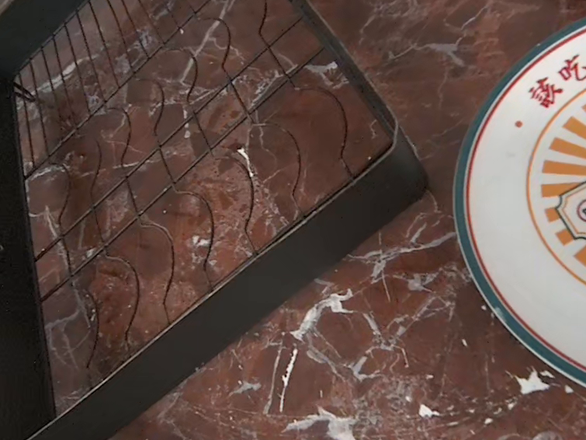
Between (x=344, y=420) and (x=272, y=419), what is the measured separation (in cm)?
4.4

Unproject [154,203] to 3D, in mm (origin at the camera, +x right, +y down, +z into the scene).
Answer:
(-109, -13, 407)

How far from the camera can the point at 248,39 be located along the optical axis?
0.419 m

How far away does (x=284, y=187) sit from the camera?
1.151 ft

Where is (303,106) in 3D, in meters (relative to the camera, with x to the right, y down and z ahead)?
(0.007, -0.074, 0.365)

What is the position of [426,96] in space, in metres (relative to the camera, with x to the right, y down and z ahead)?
(0.081, -0.071, 0.321)

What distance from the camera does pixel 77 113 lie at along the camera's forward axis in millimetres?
508

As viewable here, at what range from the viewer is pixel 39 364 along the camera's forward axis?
1.185 feet

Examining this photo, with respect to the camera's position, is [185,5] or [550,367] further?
[185,5]

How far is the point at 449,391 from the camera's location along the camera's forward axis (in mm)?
261

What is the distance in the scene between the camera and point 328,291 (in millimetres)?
310

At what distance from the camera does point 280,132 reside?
0.369m

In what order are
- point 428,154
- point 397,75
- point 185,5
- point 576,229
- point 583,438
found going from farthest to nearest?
point 185,5
point 397,75
point 428,154
point 576,229
point 583,438

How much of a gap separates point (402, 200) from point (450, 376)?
85mm

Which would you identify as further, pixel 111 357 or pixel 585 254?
pixel 111 357

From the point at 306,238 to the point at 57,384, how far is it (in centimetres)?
25.2

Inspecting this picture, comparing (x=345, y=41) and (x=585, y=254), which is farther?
(x=345, y=41)

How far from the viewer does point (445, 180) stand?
0.297 meters

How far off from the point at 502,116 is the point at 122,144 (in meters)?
0.314

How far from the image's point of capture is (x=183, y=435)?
0.326 meters

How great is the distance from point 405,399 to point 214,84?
0.268m

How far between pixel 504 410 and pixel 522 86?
0.499ft

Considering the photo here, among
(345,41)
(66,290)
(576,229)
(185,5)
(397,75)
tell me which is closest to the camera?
(576,229)
